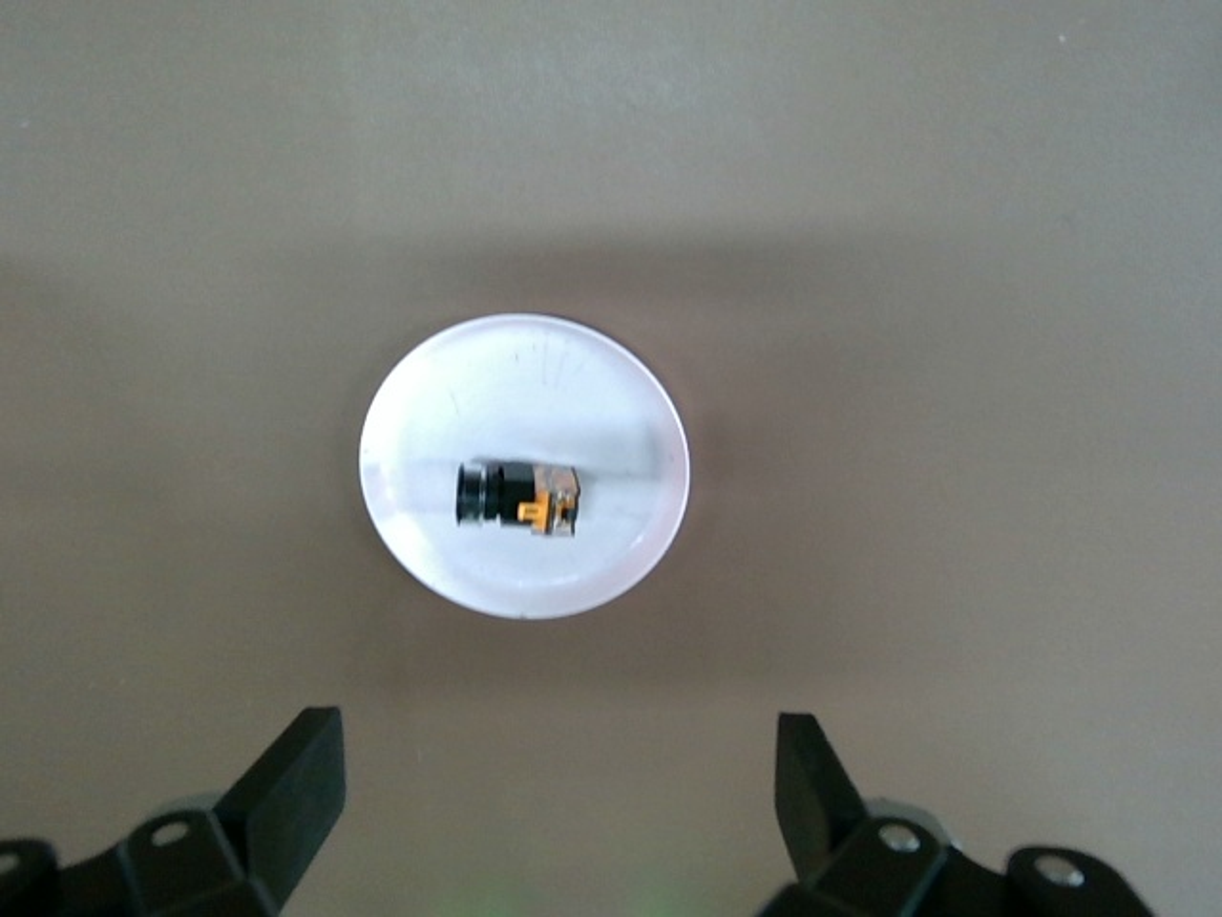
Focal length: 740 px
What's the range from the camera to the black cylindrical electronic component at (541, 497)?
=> 40.2 centimetres
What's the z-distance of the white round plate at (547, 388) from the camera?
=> 41.3 centimetres
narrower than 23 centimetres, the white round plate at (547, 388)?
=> yes
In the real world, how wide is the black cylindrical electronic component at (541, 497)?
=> 3.6 centimetres
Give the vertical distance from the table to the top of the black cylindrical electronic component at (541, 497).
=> 3.9 centimetres
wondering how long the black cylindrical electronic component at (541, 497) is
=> 6.3 centimetres
